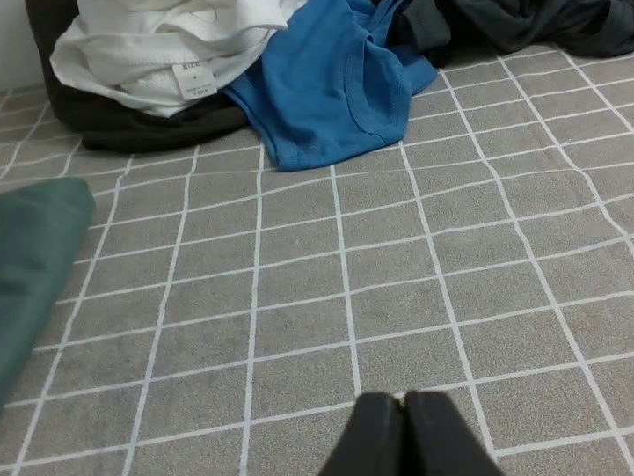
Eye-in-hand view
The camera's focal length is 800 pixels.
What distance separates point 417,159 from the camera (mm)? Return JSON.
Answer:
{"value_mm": 529}
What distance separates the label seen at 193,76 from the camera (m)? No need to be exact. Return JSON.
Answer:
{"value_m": 0.60}
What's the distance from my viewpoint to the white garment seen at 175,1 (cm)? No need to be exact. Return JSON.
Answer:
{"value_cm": 60}
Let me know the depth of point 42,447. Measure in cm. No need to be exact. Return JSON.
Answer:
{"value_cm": 37}
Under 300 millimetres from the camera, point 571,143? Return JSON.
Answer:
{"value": false}
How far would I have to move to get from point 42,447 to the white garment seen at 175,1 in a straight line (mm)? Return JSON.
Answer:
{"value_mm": 357}
